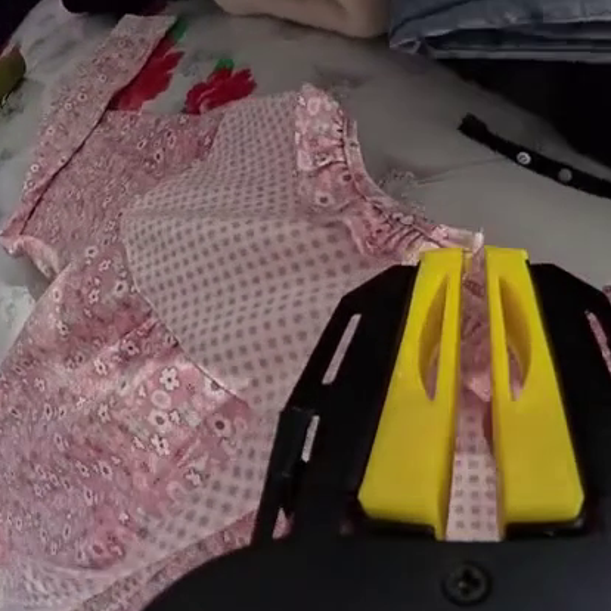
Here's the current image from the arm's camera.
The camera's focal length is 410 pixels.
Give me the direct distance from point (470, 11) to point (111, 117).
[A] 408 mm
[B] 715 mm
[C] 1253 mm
[A]
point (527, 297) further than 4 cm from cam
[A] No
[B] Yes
[B]
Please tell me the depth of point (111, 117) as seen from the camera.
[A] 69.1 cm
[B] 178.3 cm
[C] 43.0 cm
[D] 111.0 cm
[C]
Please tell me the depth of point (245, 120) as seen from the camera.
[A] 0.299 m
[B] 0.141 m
[A]
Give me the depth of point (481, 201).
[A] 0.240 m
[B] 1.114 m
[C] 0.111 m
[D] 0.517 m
[A]
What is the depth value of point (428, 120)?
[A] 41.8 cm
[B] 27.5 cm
[B]
